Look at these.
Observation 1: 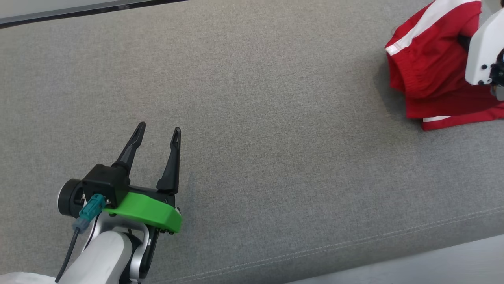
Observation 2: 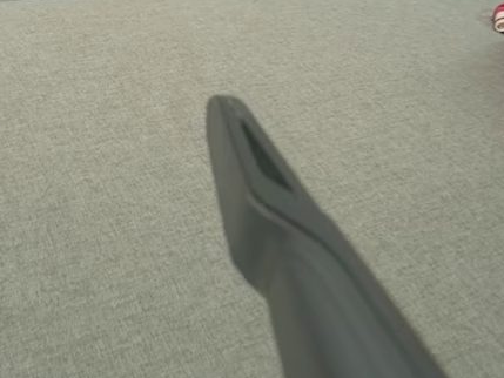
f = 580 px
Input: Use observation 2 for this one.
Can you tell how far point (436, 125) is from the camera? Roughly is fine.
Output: 0.38 m.
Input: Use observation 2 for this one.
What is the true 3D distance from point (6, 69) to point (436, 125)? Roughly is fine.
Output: 0.25 m.
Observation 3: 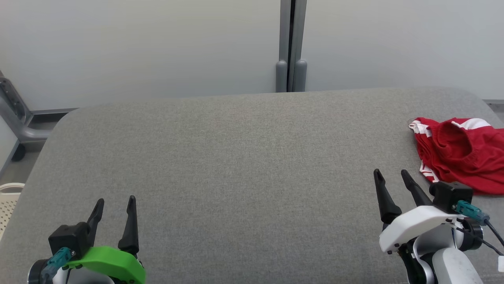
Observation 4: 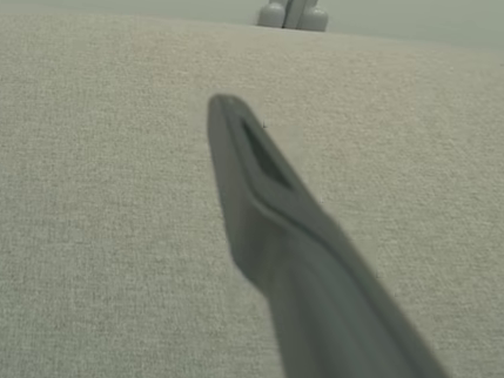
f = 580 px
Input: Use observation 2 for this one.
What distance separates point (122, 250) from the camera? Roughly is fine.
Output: 0.25 m.
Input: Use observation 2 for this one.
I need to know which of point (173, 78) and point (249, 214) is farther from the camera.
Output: Point (173, 78).
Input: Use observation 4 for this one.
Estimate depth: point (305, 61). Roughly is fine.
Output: 0.50 m.
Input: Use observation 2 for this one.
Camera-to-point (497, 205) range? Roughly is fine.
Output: 0.34 m.
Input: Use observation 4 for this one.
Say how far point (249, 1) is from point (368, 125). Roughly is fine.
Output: 0.54 m.
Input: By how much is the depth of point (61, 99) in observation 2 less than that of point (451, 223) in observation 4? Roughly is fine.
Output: 0.08 m.
